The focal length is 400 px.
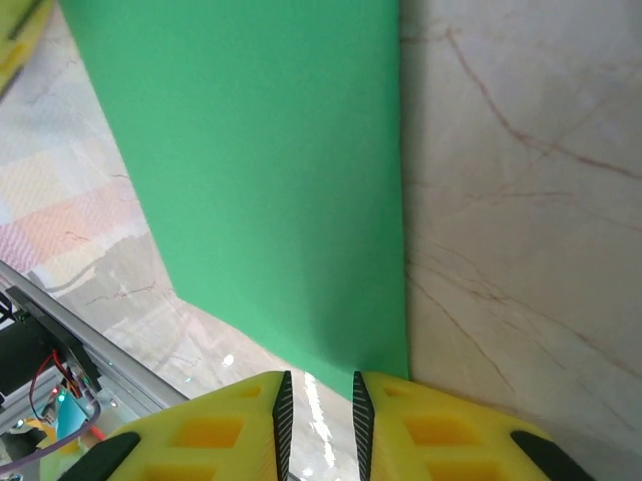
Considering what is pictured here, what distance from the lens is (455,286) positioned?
0.215 ft

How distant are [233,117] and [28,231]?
258mm

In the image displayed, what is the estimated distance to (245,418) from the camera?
6.8 cm

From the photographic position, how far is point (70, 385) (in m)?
0.433

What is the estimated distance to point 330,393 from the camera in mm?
111

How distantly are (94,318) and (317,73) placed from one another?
26.8 cm

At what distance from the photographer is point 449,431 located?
7.0 centimetres

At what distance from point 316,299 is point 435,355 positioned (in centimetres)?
2.9

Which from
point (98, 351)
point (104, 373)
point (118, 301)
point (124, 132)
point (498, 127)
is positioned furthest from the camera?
point (104, 373)

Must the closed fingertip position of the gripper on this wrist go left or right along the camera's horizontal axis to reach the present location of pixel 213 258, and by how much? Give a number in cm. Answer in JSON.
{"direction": "left", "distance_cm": 3.1}

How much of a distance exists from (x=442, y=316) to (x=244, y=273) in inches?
2.18

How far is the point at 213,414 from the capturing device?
70mm

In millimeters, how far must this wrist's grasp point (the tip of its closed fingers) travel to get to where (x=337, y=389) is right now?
16

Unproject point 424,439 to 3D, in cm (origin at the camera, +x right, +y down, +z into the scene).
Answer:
(2.0, 3.6, 7.1)

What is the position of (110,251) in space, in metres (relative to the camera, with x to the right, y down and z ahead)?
(-0.090, 0.004, 0.172)

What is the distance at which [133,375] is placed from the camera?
27.2 centimetres

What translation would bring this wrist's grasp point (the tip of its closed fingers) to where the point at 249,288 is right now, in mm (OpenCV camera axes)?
(-20, -22, 16)

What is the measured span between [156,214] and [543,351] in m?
0.108

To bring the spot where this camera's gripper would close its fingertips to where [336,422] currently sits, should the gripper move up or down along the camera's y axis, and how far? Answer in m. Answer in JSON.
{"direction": "down", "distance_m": 0.019}

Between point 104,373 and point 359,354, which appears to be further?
point 104,373

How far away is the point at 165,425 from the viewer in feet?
0.216

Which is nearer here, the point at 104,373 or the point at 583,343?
the point at 583,343

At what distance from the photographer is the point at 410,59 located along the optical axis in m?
0.052

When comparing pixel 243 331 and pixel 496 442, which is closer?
pixel 496 442

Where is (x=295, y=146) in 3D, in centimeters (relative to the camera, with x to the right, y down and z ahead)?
(-0.4, -1.7, 7.1)

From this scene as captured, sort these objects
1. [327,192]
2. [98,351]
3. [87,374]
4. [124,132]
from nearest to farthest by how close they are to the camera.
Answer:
[327,192] < [124,132] < [98,351] < [87,374]

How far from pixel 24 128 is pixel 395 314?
17.5 centimetres
